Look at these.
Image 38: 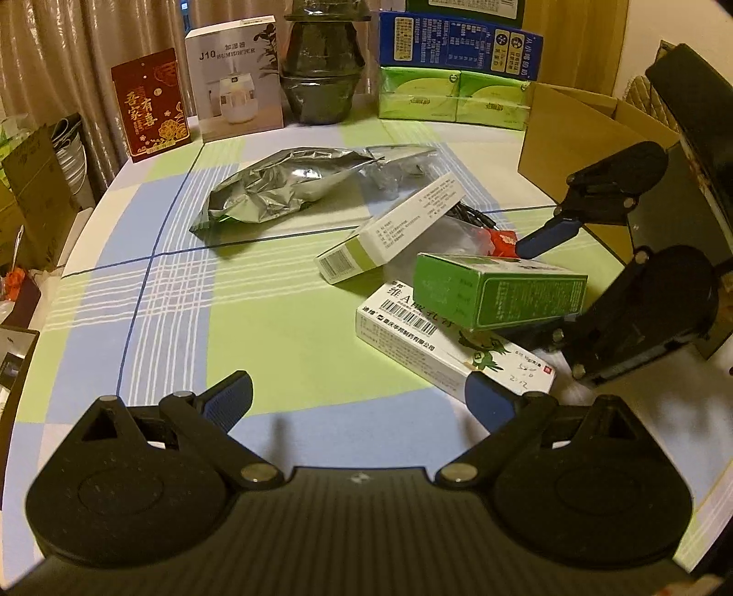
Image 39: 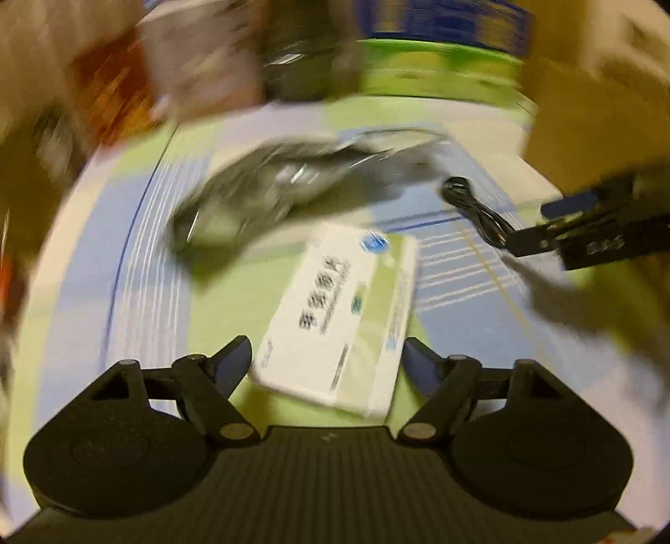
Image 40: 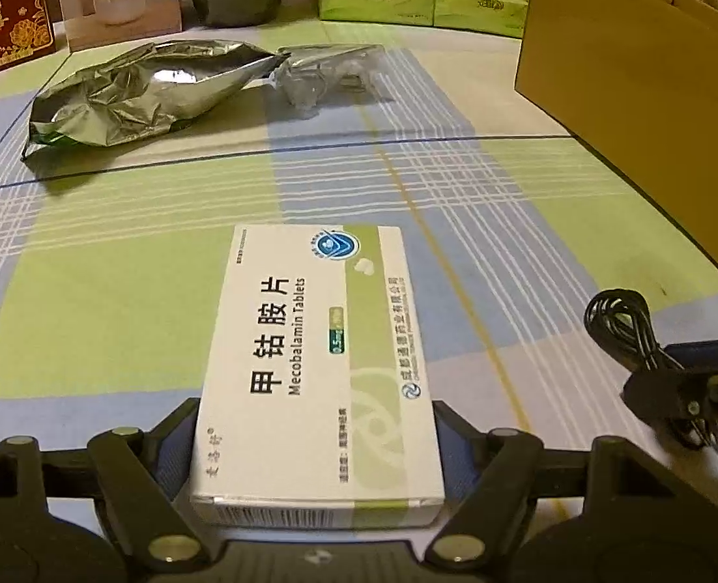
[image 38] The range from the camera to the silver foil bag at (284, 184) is 0.298m.
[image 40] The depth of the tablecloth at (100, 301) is 0.196m.
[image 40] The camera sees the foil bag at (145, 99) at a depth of 0.272m.
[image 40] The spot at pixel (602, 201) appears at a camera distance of 0.283m.
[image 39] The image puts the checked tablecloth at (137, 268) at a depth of 0.221m.
